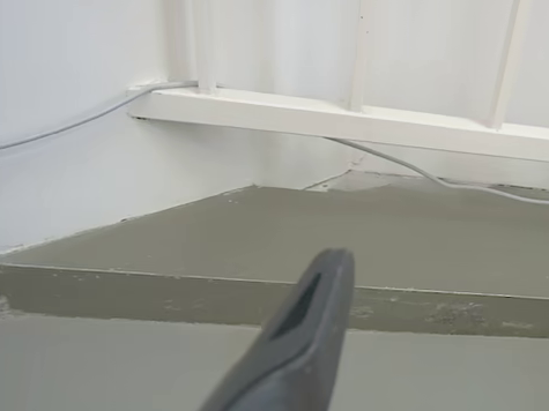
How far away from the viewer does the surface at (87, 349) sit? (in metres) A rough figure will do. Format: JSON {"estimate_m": 0.76}
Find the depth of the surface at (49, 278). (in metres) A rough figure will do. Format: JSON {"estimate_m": 0.79}
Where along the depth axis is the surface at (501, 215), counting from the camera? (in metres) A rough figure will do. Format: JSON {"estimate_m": 0.90}
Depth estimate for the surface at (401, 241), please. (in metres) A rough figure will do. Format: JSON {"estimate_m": 0.83}
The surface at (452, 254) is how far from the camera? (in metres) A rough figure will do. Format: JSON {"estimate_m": 0.80}
